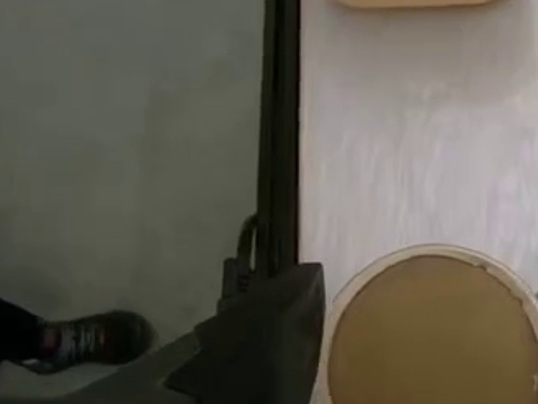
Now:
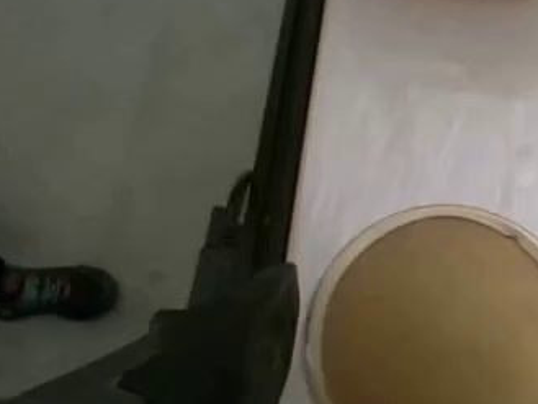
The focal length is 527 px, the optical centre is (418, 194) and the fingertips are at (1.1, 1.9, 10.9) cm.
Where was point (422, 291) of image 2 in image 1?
[410, 325]
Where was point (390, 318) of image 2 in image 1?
[385, 351]
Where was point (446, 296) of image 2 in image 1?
[431, 327]
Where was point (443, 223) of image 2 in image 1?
[423, 262]
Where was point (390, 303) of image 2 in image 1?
[384, 339]
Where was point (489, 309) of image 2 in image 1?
[468, 333]
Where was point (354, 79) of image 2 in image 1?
[337, 115]
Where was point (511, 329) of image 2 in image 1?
[488, 348]
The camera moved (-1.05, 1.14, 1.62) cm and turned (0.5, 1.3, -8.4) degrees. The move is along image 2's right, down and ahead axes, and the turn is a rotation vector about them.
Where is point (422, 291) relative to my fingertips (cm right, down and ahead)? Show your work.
In image 1: (410, 325)
Lens distortion: small
With the camera's turn undone = (410, 325) rotated by (-0.5, -1.3, 8.4) degrees = (379, 327)
Parallax in x = 379 - 422 = -43 px
Pixels from centre = 379 - 418 = -39 px
Depth = (focal length × move right - pixels from centre × move ahead) / parallax = (527 × (-1.05) - (-39) × 1.62) / (-43) = (-553.35 - (-63.18)) / (-43) = -490.17 / (-43) = 11.4 cm
Right of the camera = (x - centre x) × depth / focal length = (422 - 418) × 11.4 / 527 = 0.1 cm
Down from the camera = (y - centre y) × depth / focal length = (291 - 194) × 11.4 / 527 = 2.1 cm
Offset = (right, down, depth) - fingertips = (0.1, 2.1, 11.4) - (1.1, 1.9, 10.9) = (-1.0, 0.2, 0.5) cm
Is that point where the fingertips would close? yes
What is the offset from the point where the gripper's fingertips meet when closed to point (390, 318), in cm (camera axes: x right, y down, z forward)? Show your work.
In image 1: (385, 351)
Lens distortion: small
With the camera's turn undone = (385, 351) rotated by (-0.5, -1.3, 8.4) degrees = (350, 349)
Parallax in x = 350 - 390 = -40 px
Pixels from centre = 350 - 418 = -68 px
Depth = (focal length × move right - pixels from centre × move ahead) / parallax = (527 × (-1.05) - (-68) × 1.62) / (-40) = (-553.35 - (-110.16)) / (-40) = -443.19 / (-40) = 11.1 cm
Right of the camera = (x - centre x) × depth / focal length = (390 - 418) × 11.1 / 527 = -0.6 cm
Down from the camera = (y - centre y) × depth / focal length = (318 - 194) × 11.1 / 527 = 2.6 cm
Offset = (right, down, depth) - fingertips = (-0.6, 2.6, 11.1) - (1.1, 1.9, 10.9) = (-1.7, 0.7, 0.2) cm
Is that point where the fingertips would close? yes
